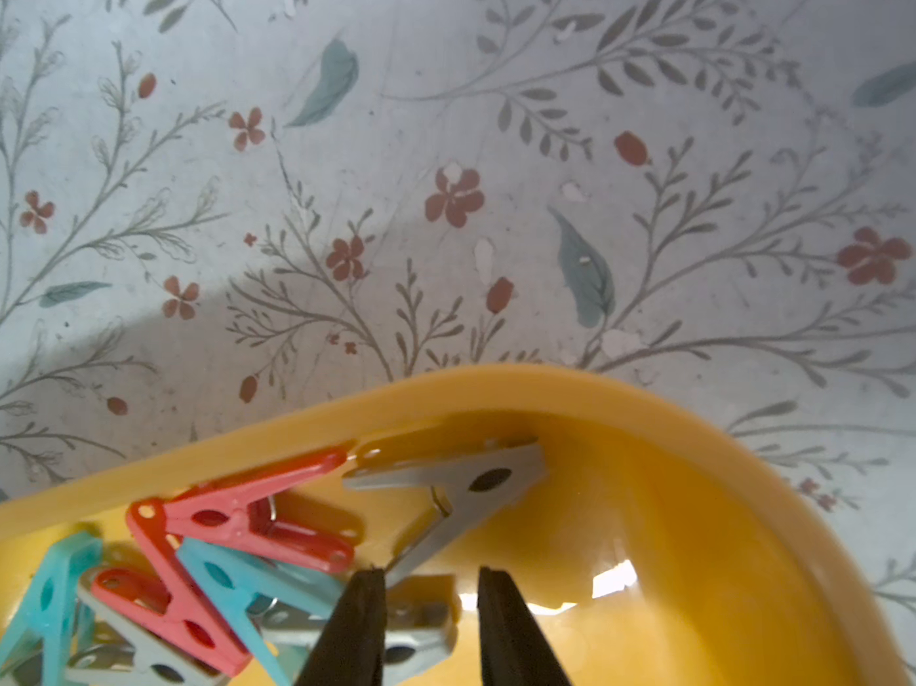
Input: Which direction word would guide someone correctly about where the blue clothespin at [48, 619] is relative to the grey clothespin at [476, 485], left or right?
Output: left
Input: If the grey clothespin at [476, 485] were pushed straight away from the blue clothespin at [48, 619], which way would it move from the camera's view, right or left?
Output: right
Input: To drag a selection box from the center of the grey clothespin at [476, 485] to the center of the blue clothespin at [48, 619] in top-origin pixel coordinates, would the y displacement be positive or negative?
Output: positive
